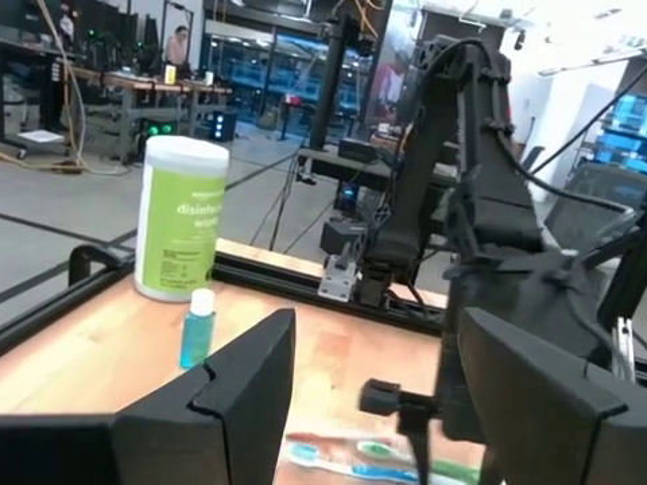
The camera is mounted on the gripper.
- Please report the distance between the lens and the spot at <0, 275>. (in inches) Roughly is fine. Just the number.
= 84
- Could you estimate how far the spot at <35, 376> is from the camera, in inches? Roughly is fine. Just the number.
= 17
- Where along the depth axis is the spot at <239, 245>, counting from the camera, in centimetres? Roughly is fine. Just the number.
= 84
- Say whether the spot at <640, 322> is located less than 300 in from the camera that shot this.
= Yep
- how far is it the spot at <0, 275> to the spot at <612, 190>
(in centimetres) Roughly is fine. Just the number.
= 288
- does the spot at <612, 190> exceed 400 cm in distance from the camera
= Nope
